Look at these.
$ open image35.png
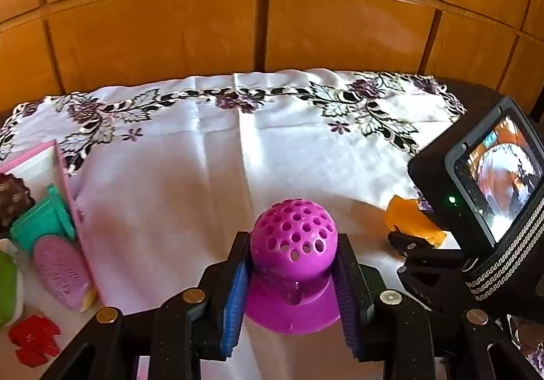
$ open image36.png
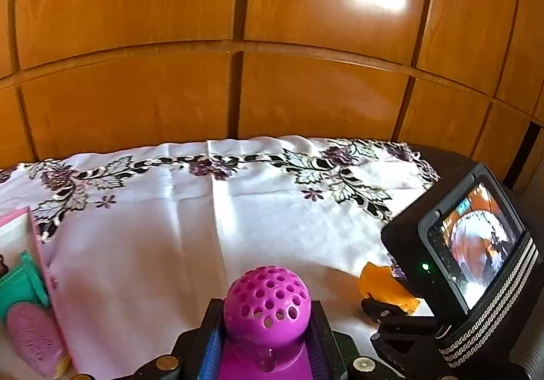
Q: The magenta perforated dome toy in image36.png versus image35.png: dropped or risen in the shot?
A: Dropped
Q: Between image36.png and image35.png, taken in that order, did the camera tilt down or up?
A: Down
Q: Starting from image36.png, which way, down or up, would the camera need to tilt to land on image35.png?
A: Down
